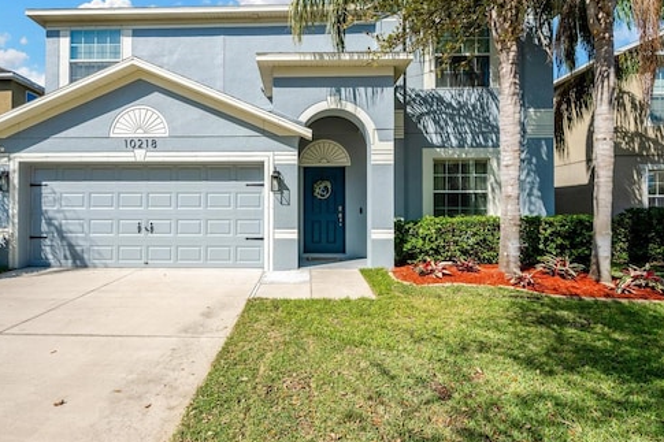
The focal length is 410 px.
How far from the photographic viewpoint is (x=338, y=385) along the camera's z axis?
379cm

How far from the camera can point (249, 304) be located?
649 centimetres

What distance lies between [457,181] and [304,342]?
8.22m

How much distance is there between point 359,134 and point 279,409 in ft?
29.6

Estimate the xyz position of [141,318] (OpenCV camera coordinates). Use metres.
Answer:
(-2.75, 1.40, 5.67)

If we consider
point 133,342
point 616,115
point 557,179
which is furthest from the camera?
point 557,179

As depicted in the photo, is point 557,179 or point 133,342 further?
point 557,179

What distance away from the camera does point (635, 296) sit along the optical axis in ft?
24.4

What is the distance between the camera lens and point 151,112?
9.25m

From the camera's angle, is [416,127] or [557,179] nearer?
[416,127]

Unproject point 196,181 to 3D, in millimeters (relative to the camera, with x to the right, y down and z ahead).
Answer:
(-3266, -953, 9528)

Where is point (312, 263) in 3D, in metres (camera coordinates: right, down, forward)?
(-0.52, 1.07, 10.39)

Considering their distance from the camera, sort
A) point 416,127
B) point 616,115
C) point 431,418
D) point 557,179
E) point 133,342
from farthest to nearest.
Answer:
point 557,179 → point 616,115 → point 416,127 → point 133,342 → point 431,418

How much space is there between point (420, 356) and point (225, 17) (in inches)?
449

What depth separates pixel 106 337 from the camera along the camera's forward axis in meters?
4.87

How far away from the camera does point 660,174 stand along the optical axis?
44.9 feet

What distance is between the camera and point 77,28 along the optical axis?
465 inches

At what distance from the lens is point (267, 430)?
3.03m

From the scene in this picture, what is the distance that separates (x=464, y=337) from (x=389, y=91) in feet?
20.4

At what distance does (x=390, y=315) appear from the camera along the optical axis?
5.98m

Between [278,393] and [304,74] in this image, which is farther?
[304,74]

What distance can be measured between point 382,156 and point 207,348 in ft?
20.6

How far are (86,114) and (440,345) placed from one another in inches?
360
